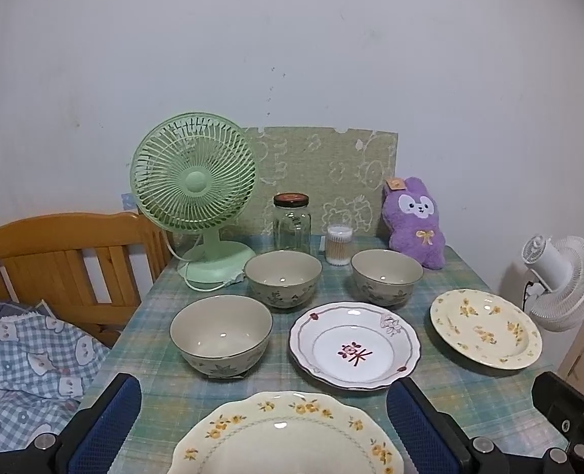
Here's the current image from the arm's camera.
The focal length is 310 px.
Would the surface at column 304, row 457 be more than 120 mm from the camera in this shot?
Yes
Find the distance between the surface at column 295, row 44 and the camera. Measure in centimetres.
60.3 cm.
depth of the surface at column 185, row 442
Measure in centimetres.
Somewhere near 22.9 cm.
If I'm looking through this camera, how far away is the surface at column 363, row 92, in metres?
0.648 m from the camera.
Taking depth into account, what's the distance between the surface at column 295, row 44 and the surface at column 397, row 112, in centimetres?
Best guess: 27.6 cm.
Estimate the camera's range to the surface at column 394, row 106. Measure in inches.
26.0 in from the camera.
